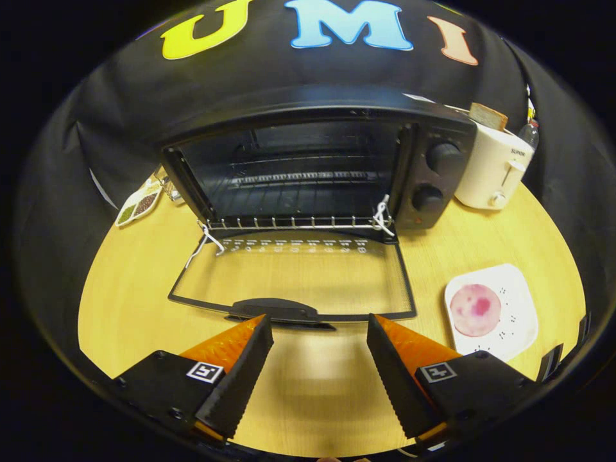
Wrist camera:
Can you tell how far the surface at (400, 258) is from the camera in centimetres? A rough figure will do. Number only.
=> 24
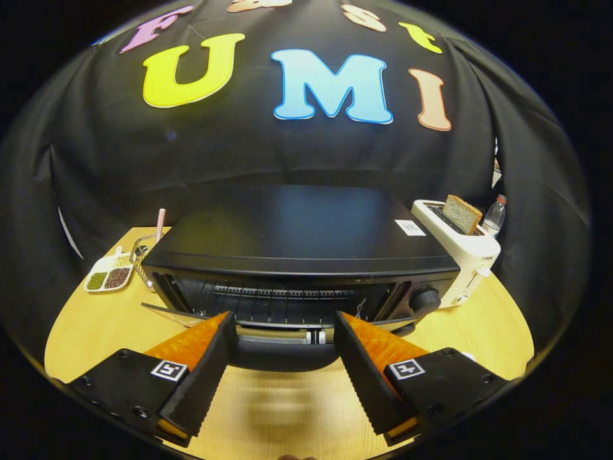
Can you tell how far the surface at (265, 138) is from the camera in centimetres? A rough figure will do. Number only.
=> 48
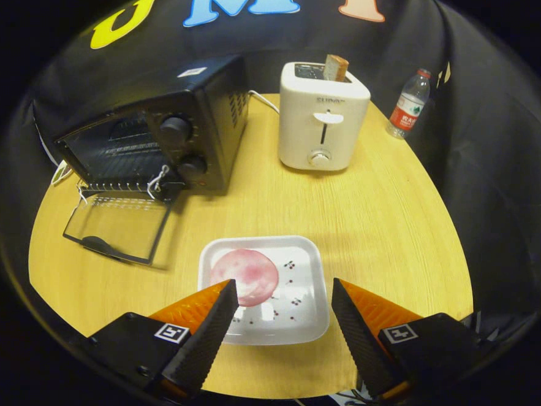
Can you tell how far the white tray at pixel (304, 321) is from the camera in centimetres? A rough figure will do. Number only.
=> 18
